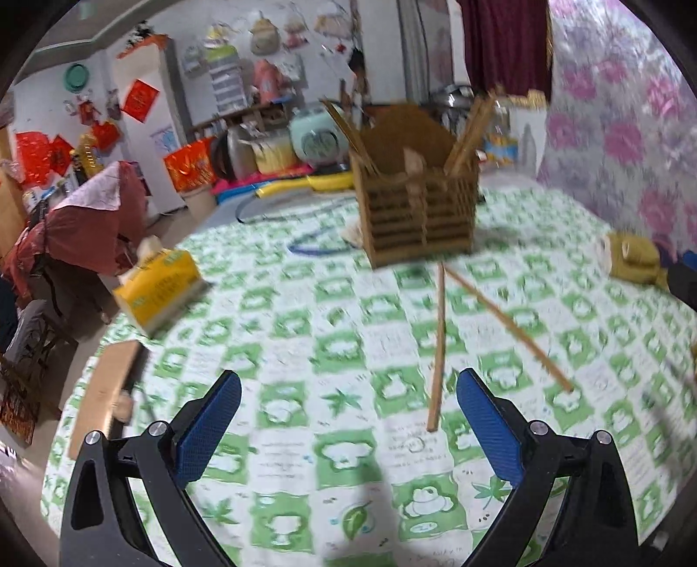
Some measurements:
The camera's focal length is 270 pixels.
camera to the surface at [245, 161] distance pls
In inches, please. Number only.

34

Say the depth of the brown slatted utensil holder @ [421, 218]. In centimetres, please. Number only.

30

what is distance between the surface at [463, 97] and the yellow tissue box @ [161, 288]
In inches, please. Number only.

41

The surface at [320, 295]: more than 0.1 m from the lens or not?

yes

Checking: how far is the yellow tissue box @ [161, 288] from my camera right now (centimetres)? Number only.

28

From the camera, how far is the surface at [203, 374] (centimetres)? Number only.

23

